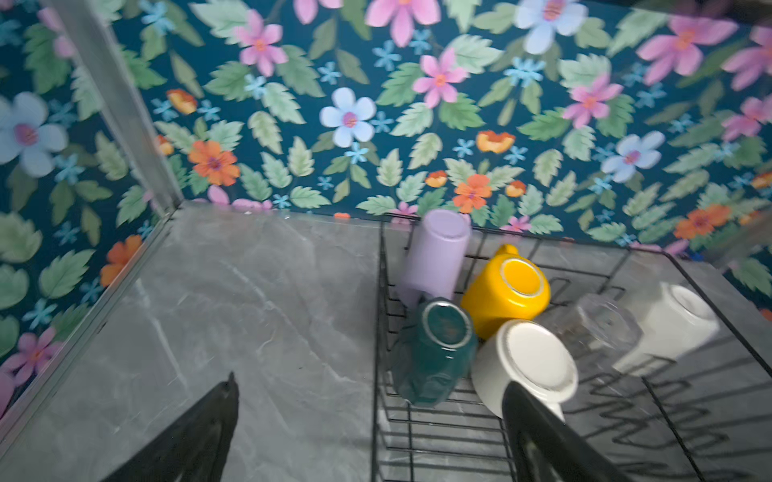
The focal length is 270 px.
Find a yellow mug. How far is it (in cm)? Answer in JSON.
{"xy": [508, 293], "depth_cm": 31.4}
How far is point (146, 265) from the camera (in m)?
0.43
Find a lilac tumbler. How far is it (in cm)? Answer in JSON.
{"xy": [443, 231], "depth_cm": 32.1}
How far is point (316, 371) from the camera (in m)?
0.35
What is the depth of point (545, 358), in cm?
28.2
